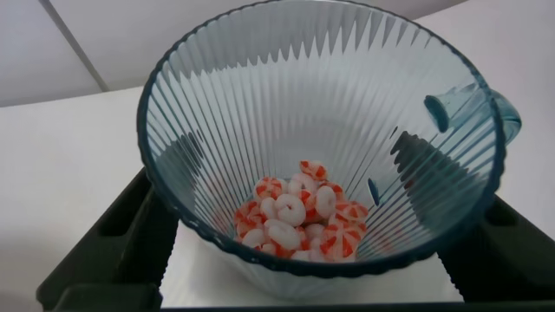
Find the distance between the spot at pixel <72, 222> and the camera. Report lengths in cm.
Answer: 16.9 centimeters
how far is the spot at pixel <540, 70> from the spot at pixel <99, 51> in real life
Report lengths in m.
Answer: 0.368 meters
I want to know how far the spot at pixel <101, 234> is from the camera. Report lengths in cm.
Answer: 7.4 centimeters
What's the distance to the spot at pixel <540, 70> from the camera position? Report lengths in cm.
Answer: 23.4 centimeters
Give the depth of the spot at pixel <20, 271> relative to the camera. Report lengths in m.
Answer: 0.153 meters
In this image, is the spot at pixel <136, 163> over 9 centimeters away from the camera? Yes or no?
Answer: yes
